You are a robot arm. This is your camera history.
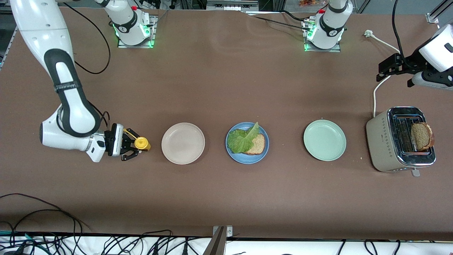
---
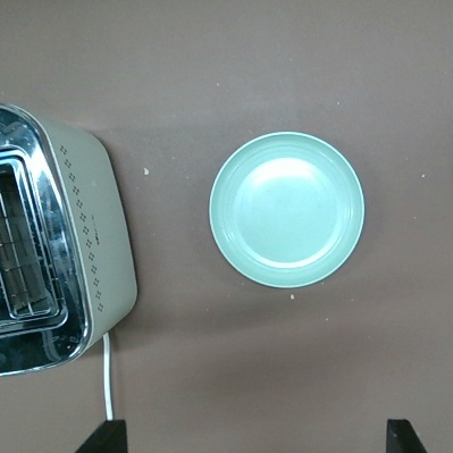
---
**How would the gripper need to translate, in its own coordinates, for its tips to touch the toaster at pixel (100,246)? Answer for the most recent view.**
left 18.6 centimetres; up 5.2 centimetres; forward 30.4 centimetres

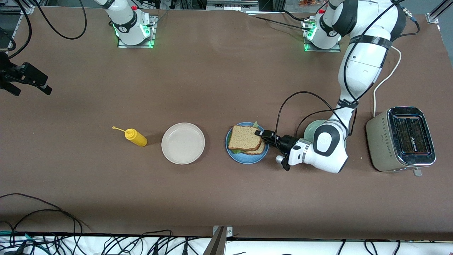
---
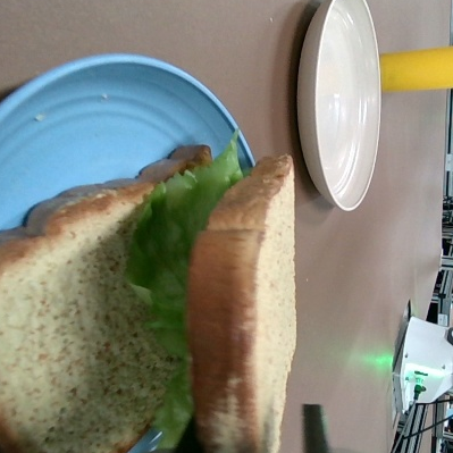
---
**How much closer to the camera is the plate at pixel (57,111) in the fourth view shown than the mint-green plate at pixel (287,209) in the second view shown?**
42.1 centimetres

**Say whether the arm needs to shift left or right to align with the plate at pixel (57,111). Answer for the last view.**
left

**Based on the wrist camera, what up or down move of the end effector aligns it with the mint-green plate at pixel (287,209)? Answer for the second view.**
up 9.5 centimetres

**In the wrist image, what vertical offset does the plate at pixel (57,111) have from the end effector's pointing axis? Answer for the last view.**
up 11.7 centimetres

